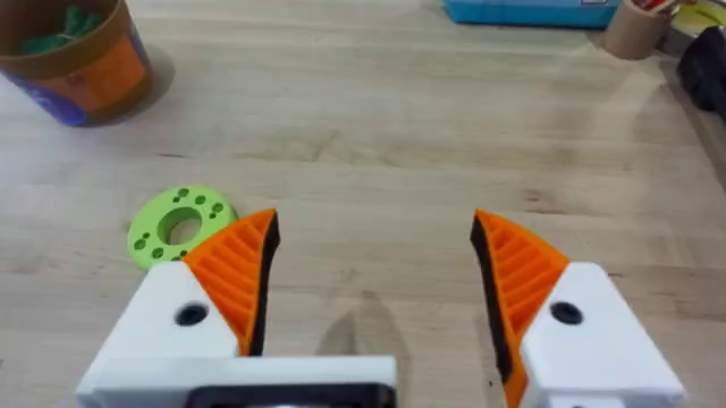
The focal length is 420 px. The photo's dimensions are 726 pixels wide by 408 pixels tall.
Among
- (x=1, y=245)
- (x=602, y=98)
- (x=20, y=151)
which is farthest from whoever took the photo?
(x=602, y=98)

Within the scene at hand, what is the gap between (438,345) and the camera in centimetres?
24.5

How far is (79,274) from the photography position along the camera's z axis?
0.270 m

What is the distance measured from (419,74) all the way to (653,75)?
0.212m

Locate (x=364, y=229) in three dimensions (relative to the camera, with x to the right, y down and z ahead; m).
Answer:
(-0.002, 0.022, 0.291)

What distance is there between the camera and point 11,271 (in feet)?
0.892

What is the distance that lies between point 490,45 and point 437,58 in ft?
0.175

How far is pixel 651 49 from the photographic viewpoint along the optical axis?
375 mm

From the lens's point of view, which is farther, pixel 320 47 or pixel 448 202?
pixel 320 47

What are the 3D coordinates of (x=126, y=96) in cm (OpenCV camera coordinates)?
(-19.2, -8.1, 33.0)

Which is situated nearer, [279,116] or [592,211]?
[592,211]

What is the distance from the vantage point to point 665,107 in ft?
1.163

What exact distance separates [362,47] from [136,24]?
0.211 meters

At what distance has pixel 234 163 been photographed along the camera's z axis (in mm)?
320

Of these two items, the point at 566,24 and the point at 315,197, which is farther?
the point at 566,24

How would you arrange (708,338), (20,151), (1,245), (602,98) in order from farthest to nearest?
1. (602,98)
2. (20,151)
3. (1,245)
4. (708,338)

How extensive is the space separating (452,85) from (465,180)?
0.318 ft

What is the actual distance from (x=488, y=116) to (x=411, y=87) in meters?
0.070

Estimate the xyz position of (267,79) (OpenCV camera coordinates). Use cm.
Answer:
(-8.8, -10.4, 36.3)

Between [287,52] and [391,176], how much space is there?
162mm

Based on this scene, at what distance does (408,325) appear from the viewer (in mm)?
252

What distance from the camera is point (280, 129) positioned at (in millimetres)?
338

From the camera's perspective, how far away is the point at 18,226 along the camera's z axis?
11.40 inches
